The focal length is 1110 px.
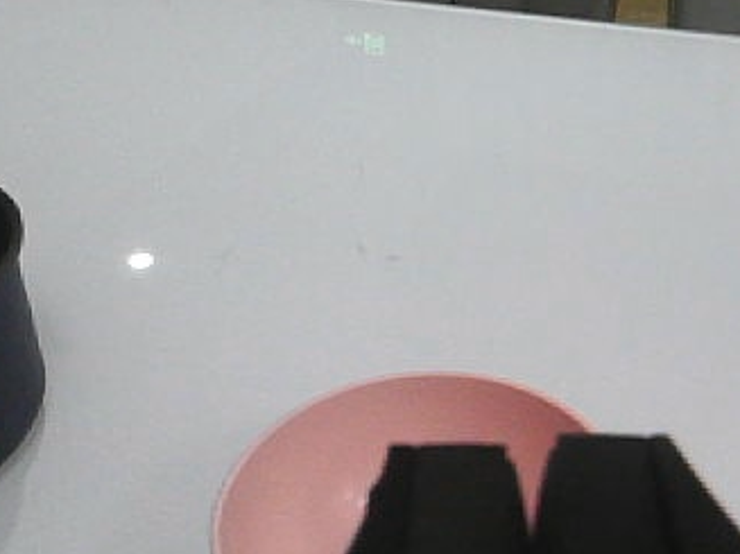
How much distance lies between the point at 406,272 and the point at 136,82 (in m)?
0.332

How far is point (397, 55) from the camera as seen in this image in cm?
84.8

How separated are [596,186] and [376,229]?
138 millimetres

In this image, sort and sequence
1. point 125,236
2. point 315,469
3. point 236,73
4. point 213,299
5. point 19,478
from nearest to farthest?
1. point 315,469
2. point 19,478
3. point 213,299
4. point 125,236
5. point 236,73

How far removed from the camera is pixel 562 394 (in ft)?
1.637

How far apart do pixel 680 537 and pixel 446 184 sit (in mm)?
582

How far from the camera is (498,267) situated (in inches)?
23.24

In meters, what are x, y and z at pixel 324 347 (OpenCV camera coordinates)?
(-0.021, 0.033, 0.540)

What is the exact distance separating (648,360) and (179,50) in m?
0.502

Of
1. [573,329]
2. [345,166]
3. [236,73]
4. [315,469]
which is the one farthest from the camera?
[236,73]

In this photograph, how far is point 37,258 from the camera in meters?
0.625

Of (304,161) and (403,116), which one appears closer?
(304,161)

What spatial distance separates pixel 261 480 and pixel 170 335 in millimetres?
167

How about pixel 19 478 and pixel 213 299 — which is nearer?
pixel 19 478

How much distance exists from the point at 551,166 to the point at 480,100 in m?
0.111

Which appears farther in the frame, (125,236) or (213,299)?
(125,236)

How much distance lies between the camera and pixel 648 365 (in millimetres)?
512

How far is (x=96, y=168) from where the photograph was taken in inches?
28.05

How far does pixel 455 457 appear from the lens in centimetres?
11.1

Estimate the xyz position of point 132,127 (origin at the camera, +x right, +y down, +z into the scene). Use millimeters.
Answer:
(-156, -100, 761)

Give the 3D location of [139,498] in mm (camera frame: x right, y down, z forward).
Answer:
(-90, 87, 463)

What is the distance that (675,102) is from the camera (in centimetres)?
75.4

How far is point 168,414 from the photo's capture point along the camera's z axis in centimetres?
50.4
